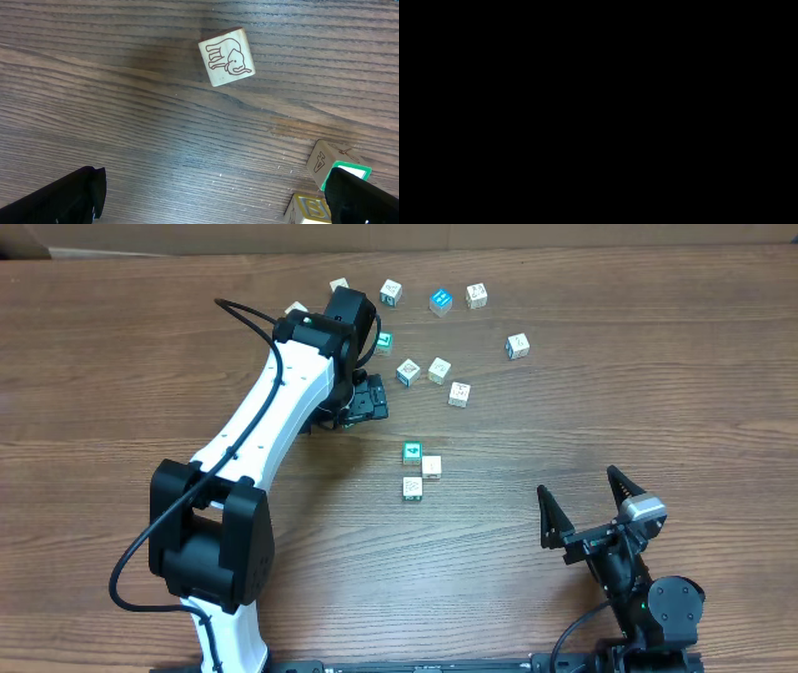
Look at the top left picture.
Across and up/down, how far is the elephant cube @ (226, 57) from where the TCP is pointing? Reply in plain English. 0.5 inches to the right and 1.4 inches up to line up with the elephant cube @ (226, 57).
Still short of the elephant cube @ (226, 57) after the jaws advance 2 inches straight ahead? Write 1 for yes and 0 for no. 1
